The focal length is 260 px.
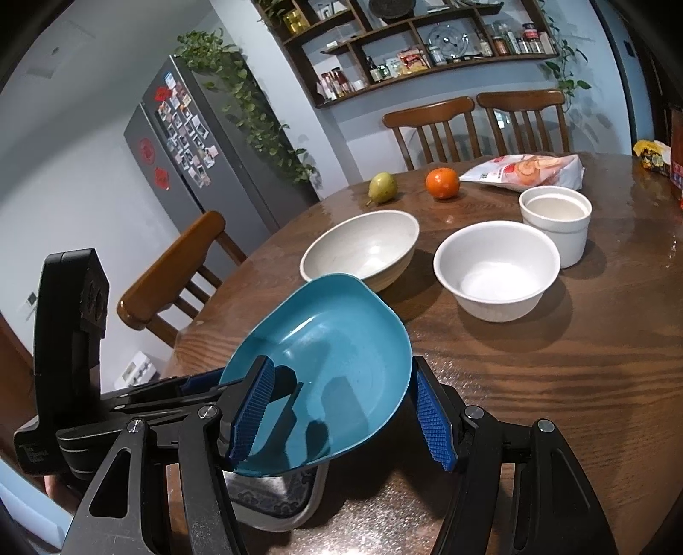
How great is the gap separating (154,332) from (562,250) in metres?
0.63

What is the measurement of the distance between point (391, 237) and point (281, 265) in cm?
23.0

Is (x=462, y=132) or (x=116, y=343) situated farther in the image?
(x=116, y=343)

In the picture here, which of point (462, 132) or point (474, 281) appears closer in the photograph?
point (474, 281)

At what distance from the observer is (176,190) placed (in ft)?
4.22

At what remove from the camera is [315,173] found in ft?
4.59

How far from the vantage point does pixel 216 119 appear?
944mm

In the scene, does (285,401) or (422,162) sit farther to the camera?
(422,162)

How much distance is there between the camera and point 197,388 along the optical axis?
164 mm

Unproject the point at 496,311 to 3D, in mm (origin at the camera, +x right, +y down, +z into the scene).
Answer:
(118, 14, 172)

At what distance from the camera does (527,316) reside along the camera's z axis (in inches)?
7.33

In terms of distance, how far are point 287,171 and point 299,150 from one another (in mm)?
145

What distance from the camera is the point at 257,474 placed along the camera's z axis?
0.357ft

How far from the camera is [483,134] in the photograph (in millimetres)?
994

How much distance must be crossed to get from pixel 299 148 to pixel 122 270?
1337 mm

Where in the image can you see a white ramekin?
(555, 217)

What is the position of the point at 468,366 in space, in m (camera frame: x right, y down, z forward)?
(0.100, 0.058, 0.182)

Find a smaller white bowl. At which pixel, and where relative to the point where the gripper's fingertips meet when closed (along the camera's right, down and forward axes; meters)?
(495, 268), offset (0.158, -0.060, 0.105)

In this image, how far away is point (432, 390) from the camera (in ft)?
0.30
